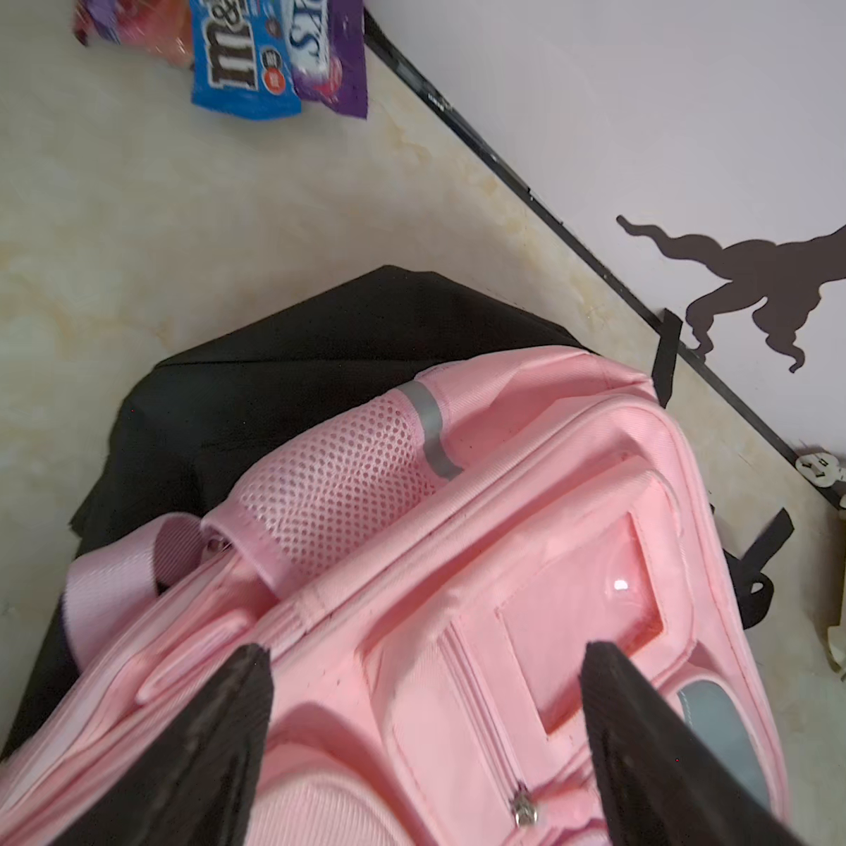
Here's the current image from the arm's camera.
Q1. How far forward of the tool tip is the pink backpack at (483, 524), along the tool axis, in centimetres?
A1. 7.7cm

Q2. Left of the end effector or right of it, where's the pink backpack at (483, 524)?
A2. right

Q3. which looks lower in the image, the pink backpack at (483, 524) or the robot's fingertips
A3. the robot's fingertips

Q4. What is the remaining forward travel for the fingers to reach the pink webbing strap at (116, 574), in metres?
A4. 0.053m

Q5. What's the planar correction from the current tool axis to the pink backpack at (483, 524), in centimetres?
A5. right 2.4cm, then down 2.7cm

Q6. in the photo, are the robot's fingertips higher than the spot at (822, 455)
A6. no

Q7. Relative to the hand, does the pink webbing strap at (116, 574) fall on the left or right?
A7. left

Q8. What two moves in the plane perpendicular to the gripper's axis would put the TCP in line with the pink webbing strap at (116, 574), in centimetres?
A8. left 9.9cm, then down 2.7cm

